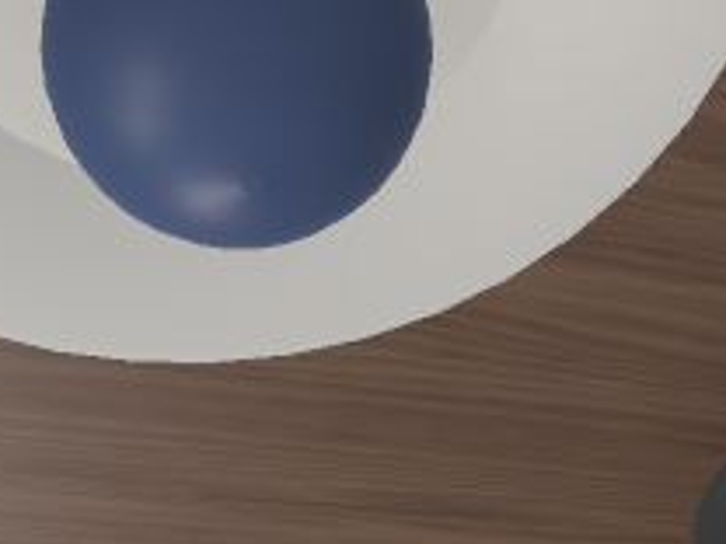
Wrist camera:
farther from viewpoint the ball at x=235, y=47 vs point x=340, y=448	point x=340, y=448
foreground pick, point x=560, y=19 vs point x=130, y=12	point x=130, y=12
point x=130, y=416 depth from viewpoint	37 cm
distance between the ball at x=235, y=47 and point x=560, y=19	10 cm
distance point x=130, y=12 to point x=340, y=448	21 cm
